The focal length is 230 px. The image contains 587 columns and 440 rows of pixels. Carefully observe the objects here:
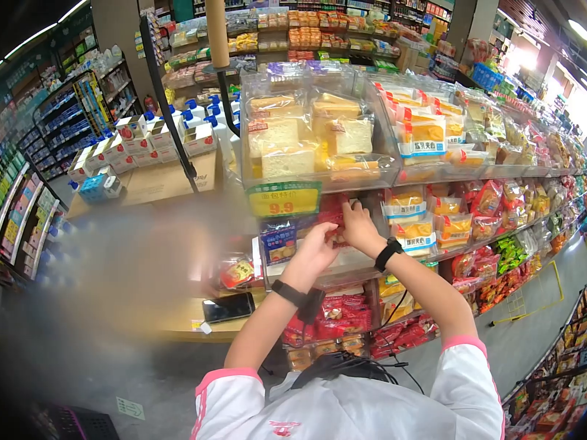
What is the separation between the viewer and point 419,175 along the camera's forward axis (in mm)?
420

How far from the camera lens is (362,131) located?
1.466 ft

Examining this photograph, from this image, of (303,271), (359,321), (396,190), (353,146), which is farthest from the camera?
(359,321)

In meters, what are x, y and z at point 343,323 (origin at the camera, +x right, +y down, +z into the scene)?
(0.142, 0.307, 0.605)

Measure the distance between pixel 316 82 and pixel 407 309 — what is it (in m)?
0.741

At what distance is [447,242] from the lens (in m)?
0.518

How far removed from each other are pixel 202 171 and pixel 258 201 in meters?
0.295

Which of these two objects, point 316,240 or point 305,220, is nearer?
point 316,240

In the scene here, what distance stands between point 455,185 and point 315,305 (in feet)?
1.903

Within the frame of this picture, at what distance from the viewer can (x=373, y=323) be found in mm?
628

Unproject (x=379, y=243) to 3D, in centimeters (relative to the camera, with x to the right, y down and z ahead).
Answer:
(16.1, 4.5, 40.3)

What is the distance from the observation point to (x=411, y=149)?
1.314 feet

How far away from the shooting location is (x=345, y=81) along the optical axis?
52.3 centimetres

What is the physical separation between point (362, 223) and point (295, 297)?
7.85 inches

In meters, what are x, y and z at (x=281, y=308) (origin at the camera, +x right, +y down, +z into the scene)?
(-0.020, 0.146, 0.352)

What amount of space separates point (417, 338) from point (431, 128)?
752 millimetres

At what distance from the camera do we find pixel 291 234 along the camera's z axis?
52.4 cm

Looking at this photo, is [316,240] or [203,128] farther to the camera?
[203,128]

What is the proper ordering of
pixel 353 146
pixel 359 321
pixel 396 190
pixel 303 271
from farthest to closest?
pixel 359 321 → pixel 396 190 → pixel 353 146 → pixel 303 271

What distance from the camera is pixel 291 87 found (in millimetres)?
502

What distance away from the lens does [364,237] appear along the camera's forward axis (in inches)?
16.62

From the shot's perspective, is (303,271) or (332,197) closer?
(303,271)

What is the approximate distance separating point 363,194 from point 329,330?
0.406m
